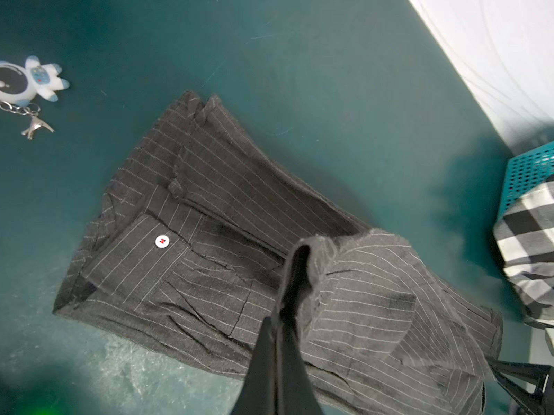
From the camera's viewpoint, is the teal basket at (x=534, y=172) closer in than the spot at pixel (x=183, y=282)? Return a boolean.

False

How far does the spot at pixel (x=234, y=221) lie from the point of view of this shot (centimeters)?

24.7

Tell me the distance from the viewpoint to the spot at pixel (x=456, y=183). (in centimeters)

45.4

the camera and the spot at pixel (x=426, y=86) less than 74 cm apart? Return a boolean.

True

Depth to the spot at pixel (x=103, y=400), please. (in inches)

7.7

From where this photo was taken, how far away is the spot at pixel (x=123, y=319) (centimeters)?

19.6

